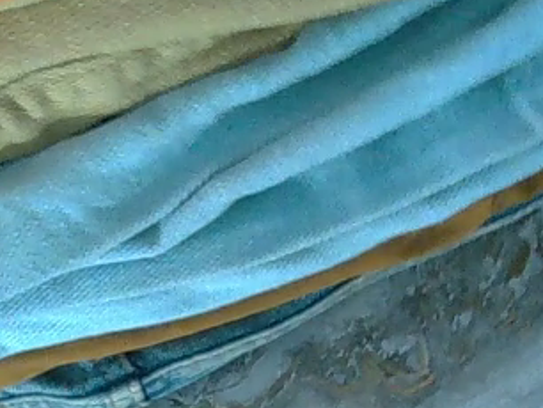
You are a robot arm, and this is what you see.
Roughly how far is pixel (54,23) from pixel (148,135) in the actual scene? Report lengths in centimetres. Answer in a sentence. I'd say 3.6 cm.
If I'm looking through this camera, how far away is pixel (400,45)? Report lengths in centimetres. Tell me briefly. Approximately 17.1 cm.
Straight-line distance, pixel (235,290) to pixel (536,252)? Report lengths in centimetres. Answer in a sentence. It's about 10.6 cm.
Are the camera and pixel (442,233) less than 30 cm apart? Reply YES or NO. YES
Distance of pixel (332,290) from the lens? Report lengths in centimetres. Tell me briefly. Close to 22.3 cm.
